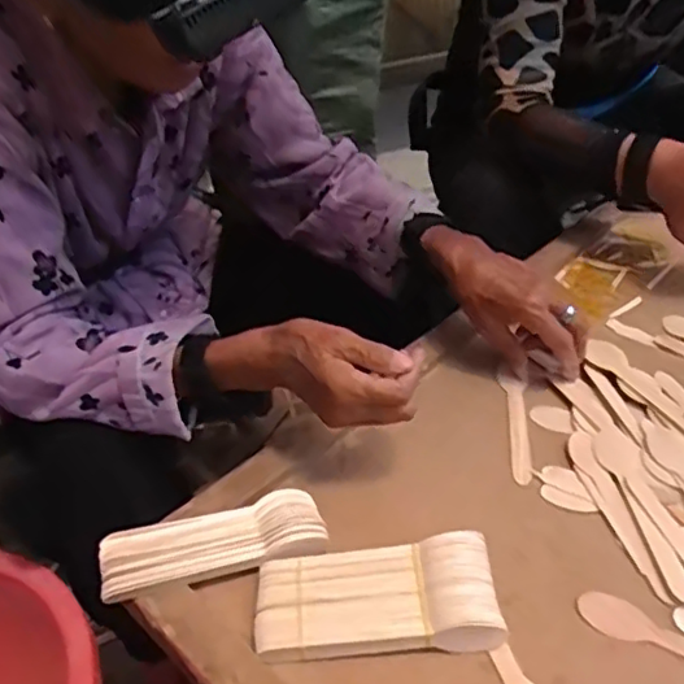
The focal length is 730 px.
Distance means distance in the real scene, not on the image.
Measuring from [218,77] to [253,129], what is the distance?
0.208 ft

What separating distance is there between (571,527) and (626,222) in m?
0.465

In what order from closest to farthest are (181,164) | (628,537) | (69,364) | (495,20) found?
1. (628,537)
2. (69,364)
3. (181,164)
4. (495,20)

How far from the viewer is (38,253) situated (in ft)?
1.980

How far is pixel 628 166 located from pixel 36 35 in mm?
604

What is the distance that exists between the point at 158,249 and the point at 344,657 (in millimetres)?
588

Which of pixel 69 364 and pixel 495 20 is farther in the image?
pixel 495 20

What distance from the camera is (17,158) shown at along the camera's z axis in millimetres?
587

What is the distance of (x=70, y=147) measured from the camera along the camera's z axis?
60.4 centimetres

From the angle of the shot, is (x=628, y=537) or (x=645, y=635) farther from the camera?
(x=628, y=537)

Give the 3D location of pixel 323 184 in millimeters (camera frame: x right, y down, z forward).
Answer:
(-20, -172, 797)

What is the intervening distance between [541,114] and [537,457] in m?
0.449

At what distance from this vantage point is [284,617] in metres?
0.481

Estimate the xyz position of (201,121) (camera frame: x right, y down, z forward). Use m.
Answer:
(-0.140, -0.220, 0.721)

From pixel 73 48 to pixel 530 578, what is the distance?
0.519m

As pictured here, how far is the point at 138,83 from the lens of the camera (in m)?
0.684

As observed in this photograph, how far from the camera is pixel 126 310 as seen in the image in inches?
34.29

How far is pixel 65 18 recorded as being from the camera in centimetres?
52.0

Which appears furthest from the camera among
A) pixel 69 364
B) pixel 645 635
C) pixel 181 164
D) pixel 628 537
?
pixel 181 164

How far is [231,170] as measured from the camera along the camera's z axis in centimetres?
78.9

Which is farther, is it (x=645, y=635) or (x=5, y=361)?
(x=5, y=361)

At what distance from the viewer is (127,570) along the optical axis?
19.88 inches

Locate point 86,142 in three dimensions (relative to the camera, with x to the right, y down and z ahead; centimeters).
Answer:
(-22.1, -17.3, 62.6)
